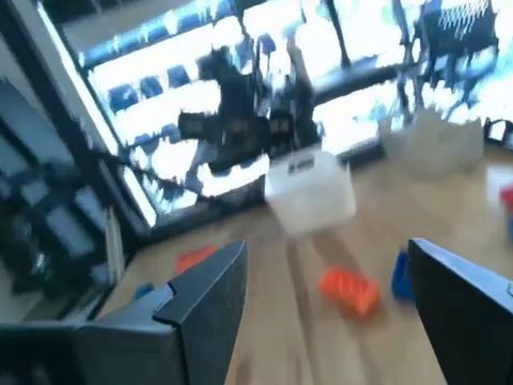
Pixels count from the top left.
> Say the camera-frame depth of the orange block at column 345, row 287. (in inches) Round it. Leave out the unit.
15
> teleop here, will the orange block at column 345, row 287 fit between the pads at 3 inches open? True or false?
true
